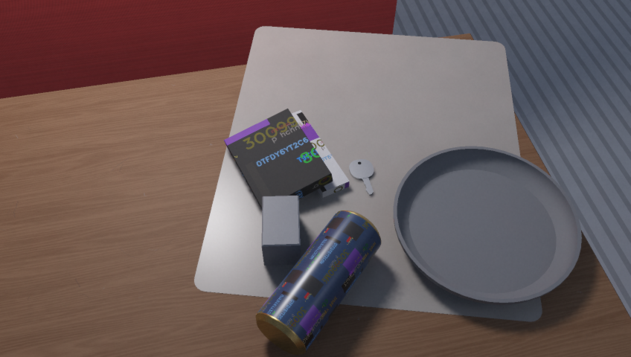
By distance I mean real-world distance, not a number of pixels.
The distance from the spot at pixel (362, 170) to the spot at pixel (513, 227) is 16.6 centimetres.
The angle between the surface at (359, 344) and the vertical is 90 deg.
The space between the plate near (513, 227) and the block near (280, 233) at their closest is 9.3 centimetres.
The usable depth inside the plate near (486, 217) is 1.8 centimetres.
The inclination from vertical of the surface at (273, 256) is 0 deg.
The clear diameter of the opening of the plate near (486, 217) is 17.6 centimetres.
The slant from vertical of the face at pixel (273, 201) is 90 deg.
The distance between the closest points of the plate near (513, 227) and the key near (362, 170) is 2.9 centimetres.
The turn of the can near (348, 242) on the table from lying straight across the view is 56 deg.
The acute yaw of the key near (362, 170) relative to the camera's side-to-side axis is 77 deg.
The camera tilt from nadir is 37 deg.
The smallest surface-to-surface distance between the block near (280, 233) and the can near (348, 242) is 0.6 centimetres.
